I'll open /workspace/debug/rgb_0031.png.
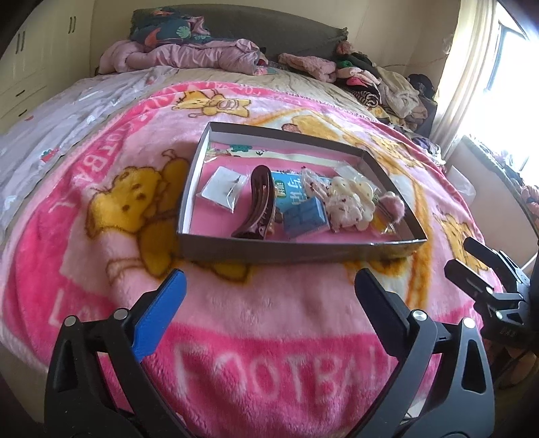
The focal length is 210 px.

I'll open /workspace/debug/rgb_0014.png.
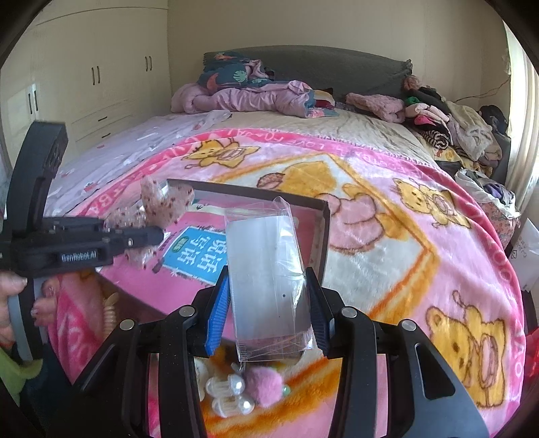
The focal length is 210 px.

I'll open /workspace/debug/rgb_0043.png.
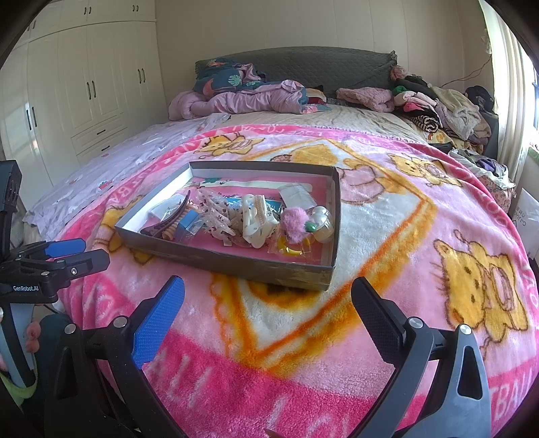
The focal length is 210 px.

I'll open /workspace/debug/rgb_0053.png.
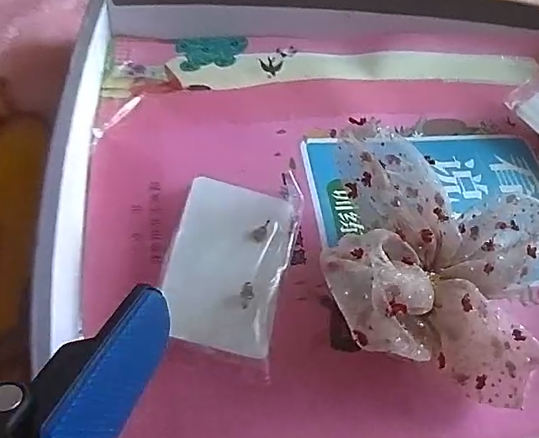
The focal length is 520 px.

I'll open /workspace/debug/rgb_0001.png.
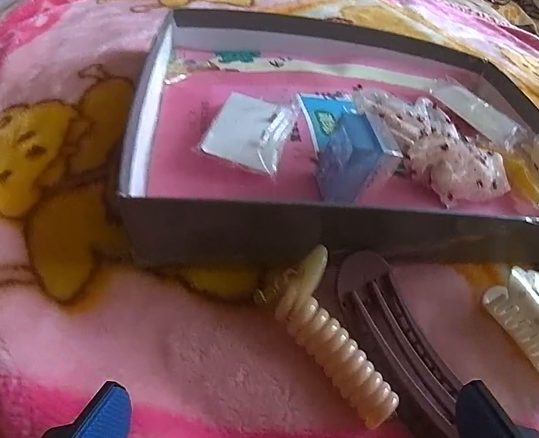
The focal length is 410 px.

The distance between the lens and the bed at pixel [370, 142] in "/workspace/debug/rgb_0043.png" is 23.7 inches.
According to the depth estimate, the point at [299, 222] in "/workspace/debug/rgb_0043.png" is 8.3 inches from the camera.
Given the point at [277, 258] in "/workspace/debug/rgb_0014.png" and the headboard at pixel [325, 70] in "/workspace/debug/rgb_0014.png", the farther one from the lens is the headboard at pixel [325, 70] in "/workspace/debug/rgb_0014.png".
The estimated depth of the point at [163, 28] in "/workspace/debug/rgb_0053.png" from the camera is 9.9 inches.
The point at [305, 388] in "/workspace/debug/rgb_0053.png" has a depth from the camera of 6.9 inches.
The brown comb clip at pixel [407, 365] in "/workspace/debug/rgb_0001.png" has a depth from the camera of 6.1 inches.
